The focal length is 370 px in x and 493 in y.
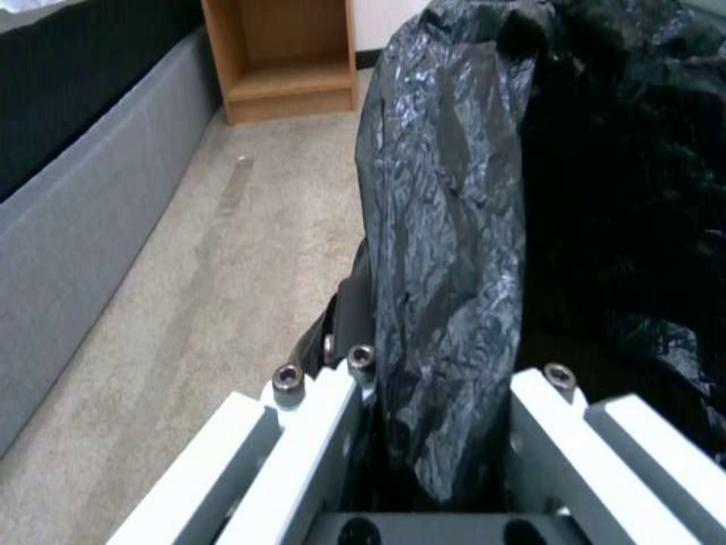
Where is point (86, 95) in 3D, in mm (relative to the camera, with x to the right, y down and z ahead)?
(-503, -239, 666)

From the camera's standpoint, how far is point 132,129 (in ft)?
2.406

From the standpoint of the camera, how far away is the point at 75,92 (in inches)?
25.29

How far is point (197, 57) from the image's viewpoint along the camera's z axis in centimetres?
105.6

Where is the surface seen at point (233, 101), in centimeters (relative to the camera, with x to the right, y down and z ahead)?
(-39.0, -38.2, 110.9)

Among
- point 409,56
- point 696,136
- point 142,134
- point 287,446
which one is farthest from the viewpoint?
point 142,134

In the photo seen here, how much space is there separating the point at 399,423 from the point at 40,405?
0.642 m

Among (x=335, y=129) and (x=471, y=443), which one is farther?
(x=335, y=129)

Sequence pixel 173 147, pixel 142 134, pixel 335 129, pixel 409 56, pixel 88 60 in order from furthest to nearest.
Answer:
pixel 335 129
pixel 173 147
pixel 142 134
pixel 88 60
pixel 409 56

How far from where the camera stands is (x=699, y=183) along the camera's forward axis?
168 mm

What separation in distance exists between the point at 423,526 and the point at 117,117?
85.7 centimetres

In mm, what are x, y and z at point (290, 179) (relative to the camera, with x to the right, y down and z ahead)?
(-174, -164, 888)

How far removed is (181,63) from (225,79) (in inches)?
5.81

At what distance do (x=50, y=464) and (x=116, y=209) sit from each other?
350mm

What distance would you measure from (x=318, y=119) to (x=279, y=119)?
0.125 meters

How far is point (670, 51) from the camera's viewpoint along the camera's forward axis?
146 mm

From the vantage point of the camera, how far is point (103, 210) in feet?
2.110

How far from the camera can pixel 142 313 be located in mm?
626

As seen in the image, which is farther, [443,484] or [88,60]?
[88,60]

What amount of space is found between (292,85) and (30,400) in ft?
2.827

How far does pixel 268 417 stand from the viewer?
0.275ft

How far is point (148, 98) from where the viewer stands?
2.628 feet

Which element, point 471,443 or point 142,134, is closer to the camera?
point 471,443
